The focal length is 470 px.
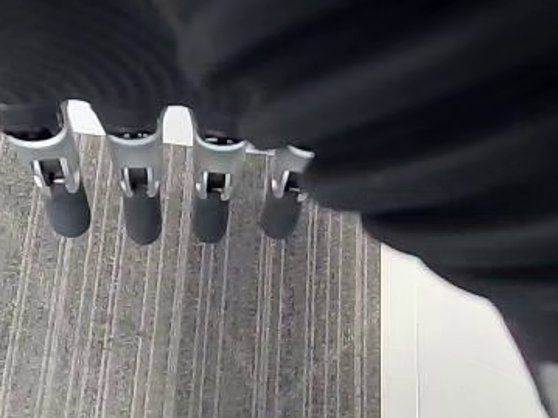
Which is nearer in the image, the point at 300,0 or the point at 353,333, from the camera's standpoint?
the point at 300,0

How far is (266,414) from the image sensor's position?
545mm

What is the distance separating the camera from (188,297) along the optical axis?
56.7 centimetres

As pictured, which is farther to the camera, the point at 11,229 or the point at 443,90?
the point at 11,229

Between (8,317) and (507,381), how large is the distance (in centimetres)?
52.4

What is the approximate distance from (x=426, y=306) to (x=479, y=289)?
18.79 inches

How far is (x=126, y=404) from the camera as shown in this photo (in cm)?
52.0

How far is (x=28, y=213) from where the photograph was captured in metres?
0.56

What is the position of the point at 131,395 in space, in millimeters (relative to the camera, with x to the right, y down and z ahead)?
(-173, 219, 523)

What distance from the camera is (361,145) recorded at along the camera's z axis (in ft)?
0.21

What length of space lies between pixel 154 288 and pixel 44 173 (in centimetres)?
45.4

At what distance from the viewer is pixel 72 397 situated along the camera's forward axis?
0.51 m

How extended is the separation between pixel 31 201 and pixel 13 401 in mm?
241

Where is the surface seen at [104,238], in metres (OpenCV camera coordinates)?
(-0.217, 0.036, 0.569)

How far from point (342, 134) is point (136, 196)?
0.401 ft

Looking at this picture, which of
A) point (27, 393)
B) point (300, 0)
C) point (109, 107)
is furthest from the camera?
point (27, 393)

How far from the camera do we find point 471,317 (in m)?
0.47

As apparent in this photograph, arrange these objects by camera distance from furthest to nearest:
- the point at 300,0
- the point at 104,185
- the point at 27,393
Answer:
the point at 104,185 → the point at 27,393 → the point at 300,0

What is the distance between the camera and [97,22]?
0.207 feet

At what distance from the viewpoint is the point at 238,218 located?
605 mm

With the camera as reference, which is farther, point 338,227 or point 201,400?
point 338,227

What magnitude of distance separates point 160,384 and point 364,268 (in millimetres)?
292

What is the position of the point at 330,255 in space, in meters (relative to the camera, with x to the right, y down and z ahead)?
(0.065, 0.060, 0.611)
